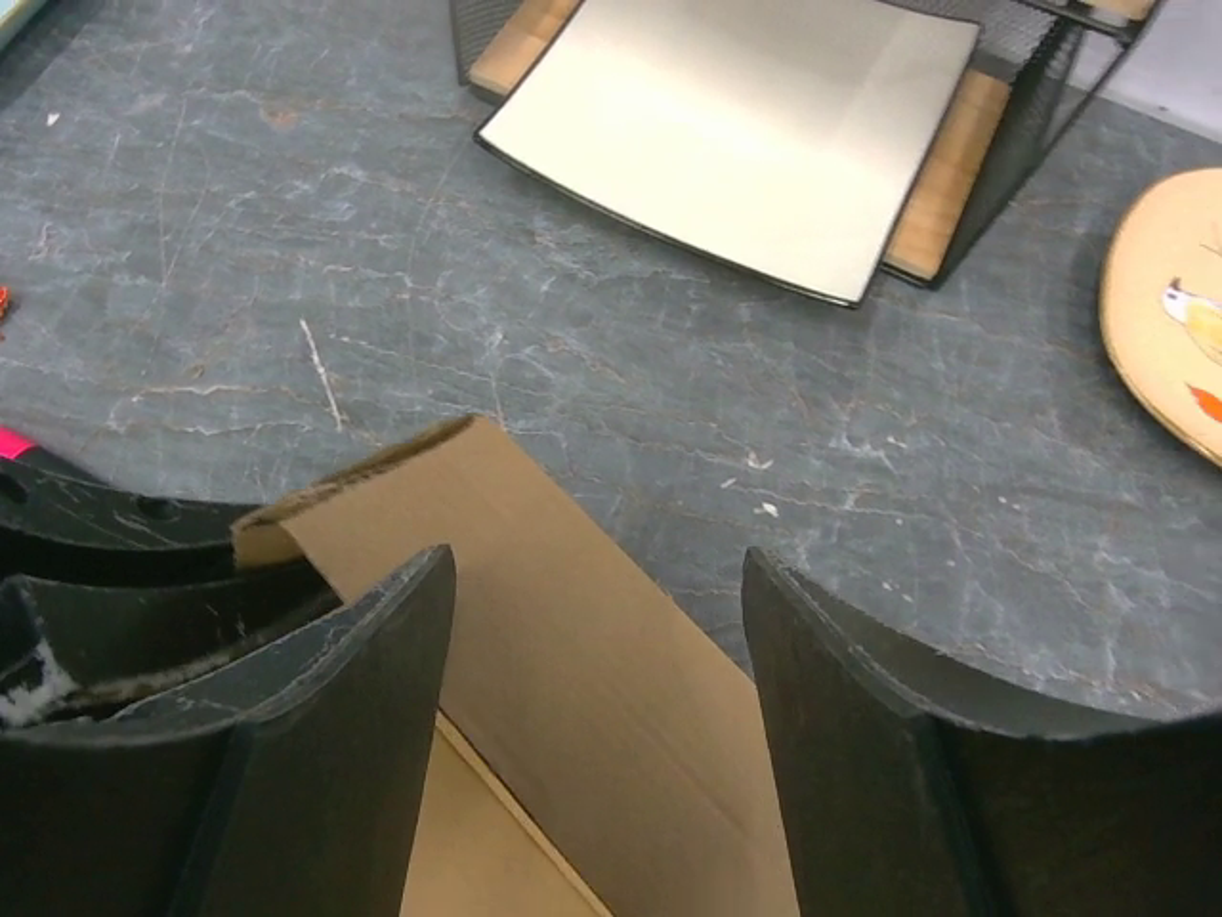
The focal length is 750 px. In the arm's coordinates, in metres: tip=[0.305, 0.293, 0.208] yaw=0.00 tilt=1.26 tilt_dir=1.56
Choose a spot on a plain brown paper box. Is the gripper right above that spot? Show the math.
Plain brown paper box: pixel (613, 726)
Spot straight below the gripper: (594, 591)
Offset right in the image ≈ 0.004 m
Offset up in the image ≈ -0.029 m
Image right, in the arm's axes = (cos(yaw), sin(yaw)) = (cos(0.00), sin(0.00)) = (1.000, 0.000)
Image up, in the arm's axes = (-sin(yaw), cos(yaw)) = (0.000, 1.000)
Move = offset right × image right + offset up × image up = 0.004 × (1.000, 0.000) + (-0.029) × (0.000, 1.000) = (0.004, -0.029) m
Goal = tip + move = (0.305, 0.293) + (0.004, -0.029) = (0.309, 0.264) m
Length of the move = √(0.004² + (-0.029)²) = 0.029 m
Lined up (within 0.02 m)? 0.029 ≥ 0.02, so no
